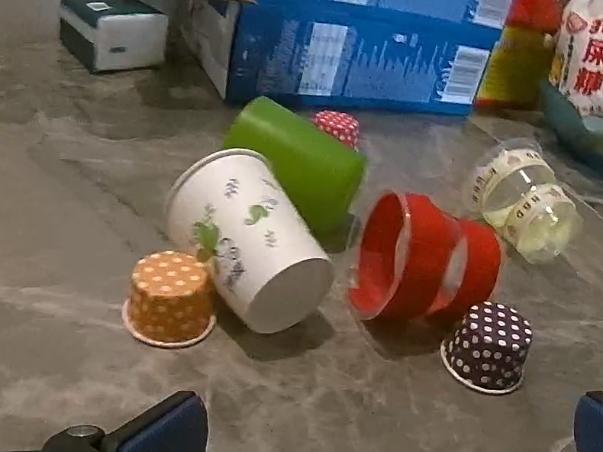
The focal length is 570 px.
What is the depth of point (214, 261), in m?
0.27
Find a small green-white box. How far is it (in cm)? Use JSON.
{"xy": [111, 32], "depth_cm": 50.1}
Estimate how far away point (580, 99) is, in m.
0.59
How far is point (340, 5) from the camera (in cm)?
50.7
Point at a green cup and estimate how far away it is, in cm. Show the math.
Location: (314, 167)
Endpoints: (246, 107), (349, 205)
Size in the image = sqrt((349 - 246)**2 + (205 - 107)**2) = 142 px
Actual size ~ 9.1 cm
Depth = focal length * actual size / size in the image = 570 * 9.1 / 142 = 36.5 cm
